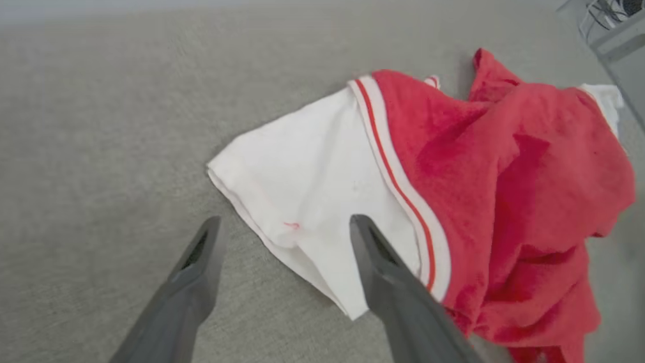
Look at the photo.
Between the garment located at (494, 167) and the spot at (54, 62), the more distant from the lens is the garment located at (494, 167).
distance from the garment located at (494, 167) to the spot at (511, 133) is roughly 0.04 meters
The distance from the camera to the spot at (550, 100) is 0.28 meters.
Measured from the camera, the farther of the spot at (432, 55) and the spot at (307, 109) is the spot at (432, 55).
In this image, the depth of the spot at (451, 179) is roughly 0.22 meters.
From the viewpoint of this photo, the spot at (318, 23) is 0.27 meters away.
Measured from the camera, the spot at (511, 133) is 0.24 meters away.
